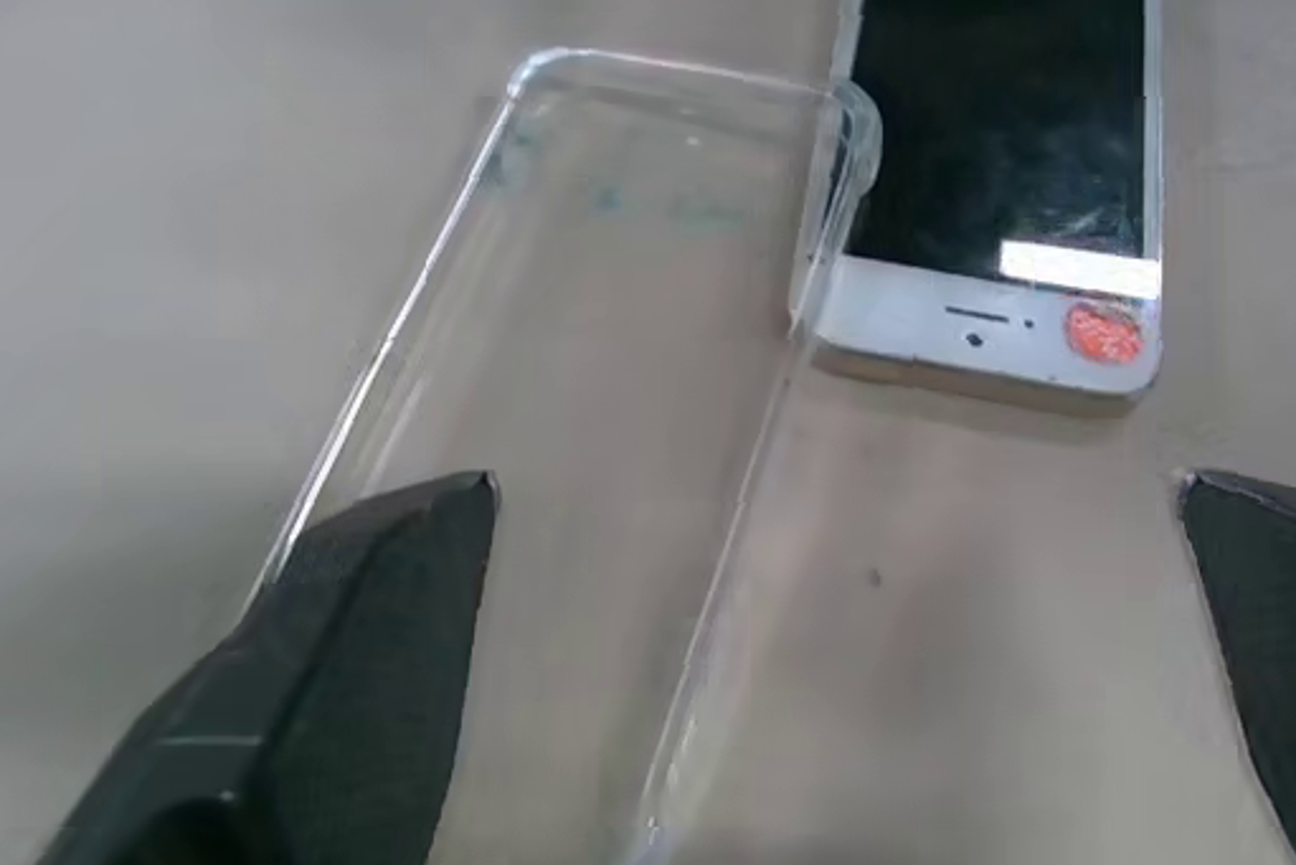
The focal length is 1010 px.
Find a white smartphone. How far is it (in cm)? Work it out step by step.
Pixel: (1000, 41)
Opposite edges: (880, 108), (1161, 130)
Size in the image = sqrt((1161 - 880)**2 + (130 - 108)**2) = 282 px
True size ~ 4.6 cm
Distance = focal length * true size / size in the image = 1010 * 4.6 / 282 = 16.5 cm
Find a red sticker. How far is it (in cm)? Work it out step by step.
Pixel: (1101, 336)
Opposite edges: (1065, 325), (1141, 344)
Size in the image = sqrt((1141 - 1065)**2 + (344 - 325)**2) = 78 px
True size ~ 1.2 cm
Distance = focal length * true size / size in the image = 1010 * 1.2 / 78 = 15.5 cm
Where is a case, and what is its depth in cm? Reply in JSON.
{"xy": [589, 346], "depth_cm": 14.7}
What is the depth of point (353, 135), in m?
0.164
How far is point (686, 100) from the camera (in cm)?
17.0
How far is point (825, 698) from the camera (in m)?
0.125
